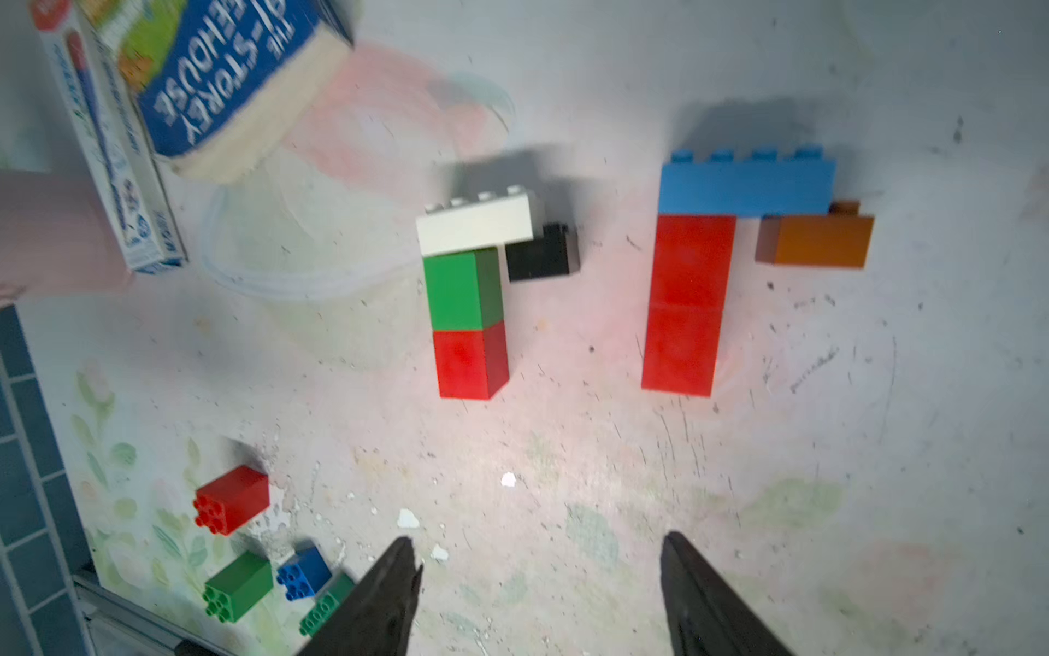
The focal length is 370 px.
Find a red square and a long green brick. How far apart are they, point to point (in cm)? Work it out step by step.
Red square: at (467, 351), depth ≈ 21.1 cm
Long green brick: at (242, 584), depth ≈ 34.1 cm
Difference in the image plane ≈ 31.0 cm
Depth difference = 34.1 − 21.1 = 13.0 cm
Total distance = √(difference in the image plane² + depth difference²) = √(31.0² + 13.0²) = 33.6 cm
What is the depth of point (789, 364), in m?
0.193
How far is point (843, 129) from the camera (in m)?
0.166
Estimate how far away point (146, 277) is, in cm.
32.6
